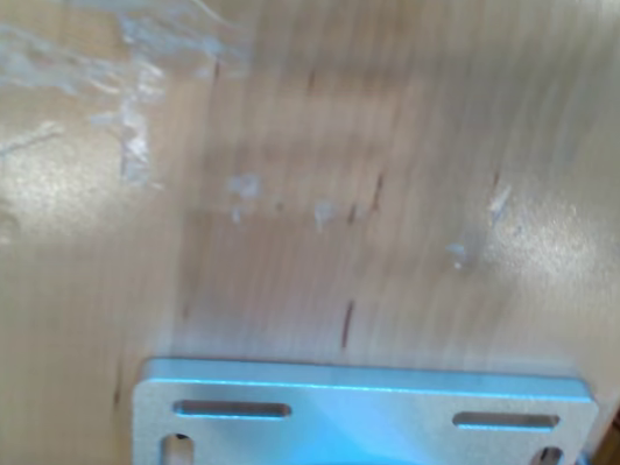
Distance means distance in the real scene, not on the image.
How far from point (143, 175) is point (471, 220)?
81mm

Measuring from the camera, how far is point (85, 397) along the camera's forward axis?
198mm

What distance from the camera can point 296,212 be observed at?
6.83 inches

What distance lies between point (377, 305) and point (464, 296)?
2.4cm

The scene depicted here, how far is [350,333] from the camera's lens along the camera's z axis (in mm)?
193

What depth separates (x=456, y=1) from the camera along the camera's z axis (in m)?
0.151

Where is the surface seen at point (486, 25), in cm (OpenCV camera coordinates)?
(3.9, -4.5, 15.4)

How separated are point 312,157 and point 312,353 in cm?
5.9

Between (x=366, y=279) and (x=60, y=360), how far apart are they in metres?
0.084

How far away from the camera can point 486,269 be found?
0.186m

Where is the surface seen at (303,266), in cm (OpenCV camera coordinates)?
(-0.2, 0.9, 18.1)

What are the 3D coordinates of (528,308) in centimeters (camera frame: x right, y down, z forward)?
(5.9, 2.1, 19.3)

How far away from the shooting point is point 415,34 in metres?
0.154

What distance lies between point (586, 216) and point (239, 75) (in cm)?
9.4

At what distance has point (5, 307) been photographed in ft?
0.595

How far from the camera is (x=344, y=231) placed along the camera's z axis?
6.97 inches

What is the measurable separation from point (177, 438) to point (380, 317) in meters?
0.067

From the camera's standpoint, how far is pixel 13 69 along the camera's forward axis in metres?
0.152
